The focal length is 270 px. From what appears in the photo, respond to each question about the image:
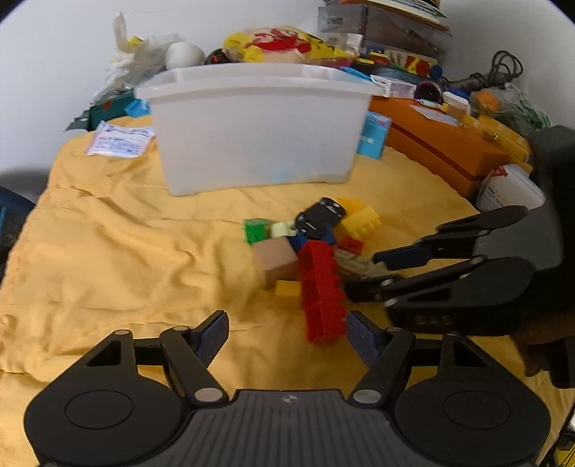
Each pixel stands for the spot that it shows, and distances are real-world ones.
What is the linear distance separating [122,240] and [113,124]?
1.024ft

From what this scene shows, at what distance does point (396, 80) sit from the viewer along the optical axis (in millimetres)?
442

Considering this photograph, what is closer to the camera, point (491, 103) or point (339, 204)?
point (339, 204)

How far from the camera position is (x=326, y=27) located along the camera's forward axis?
526 millimetres

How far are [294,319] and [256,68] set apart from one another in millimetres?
364

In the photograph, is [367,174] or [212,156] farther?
[367,174]

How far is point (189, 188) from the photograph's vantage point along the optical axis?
29.6 cm

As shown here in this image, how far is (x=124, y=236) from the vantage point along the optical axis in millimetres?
233

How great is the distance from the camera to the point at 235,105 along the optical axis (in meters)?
0.233

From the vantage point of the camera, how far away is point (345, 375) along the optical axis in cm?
16.9

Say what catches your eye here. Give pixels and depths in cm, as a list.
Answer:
- paper packet [120,140]: 35.7 cm
- yellow cloth [125,252]: 22.2 cm
- white bin [251,126]: 25.6 cm
- long red brick [321,291]: 17.8 cm
- orange box [442,144]: 36.3 cm
- tan cube [275,260]: 20.6 cm

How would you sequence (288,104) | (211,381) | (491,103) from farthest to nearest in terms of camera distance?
(491,103)
(288,104)
(211,381)

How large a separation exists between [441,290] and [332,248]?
0.321 ft

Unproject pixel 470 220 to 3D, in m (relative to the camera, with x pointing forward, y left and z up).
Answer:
(0.174, -0.146, 0.027)

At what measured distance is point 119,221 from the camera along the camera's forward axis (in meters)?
0.240

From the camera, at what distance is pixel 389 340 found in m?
0.097

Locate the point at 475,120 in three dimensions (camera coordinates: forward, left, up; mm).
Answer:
(383, -377, 268)

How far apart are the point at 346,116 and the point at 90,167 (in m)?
0.372
